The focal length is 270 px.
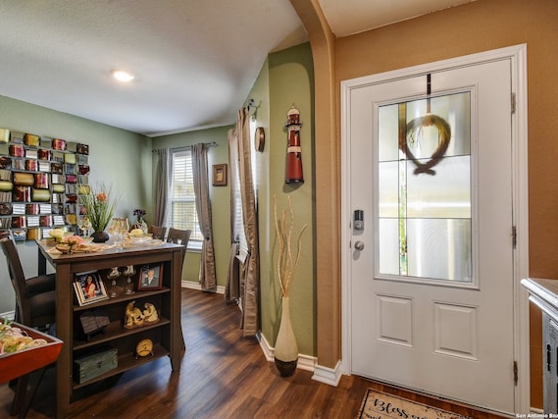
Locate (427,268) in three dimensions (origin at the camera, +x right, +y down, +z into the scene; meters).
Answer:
(0.95, 0.38, 1.70)

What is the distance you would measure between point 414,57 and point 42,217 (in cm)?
407

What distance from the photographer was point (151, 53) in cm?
217

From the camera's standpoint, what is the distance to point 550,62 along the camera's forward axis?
54.8 inches

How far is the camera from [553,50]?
1385 millimetres

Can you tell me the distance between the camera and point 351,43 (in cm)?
187

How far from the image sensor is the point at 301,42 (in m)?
2.00

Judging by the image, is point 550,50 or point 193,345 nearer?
point 550,50

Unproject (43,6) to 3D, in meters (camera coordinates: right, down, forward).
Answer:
(-1.44, -1.25, 1.69)

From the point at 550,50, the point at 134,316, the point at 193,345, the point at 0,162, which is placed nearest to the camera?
the point at 550,50

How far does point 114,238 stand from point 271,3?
2.02m

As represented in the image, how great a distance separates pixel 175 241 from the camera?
2.67m

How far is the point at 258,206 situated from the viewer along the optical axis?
2.48 m

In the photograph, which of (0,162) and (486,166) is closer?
(486,166)

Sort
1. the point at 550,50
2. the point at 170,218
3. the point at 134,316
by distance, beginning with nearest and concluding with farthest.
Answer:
the point at 550,50
the point at 134,316
the point at 170,218

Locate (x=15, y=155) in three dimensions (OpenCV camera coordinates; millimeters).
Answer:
(-2861, -587, 3003)

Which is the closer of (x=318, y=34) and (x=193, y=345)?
(x=318, y=34)

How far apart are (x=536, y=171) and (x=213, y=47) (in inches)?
89.4

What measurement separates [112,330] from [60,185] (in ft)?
8.14

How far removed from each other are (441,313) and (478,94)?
4.38 feet

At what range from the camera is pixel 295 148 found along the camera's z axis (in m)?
1.92

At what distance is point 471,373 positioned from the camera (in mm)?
1570

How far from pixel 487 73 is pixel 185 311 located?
346cm
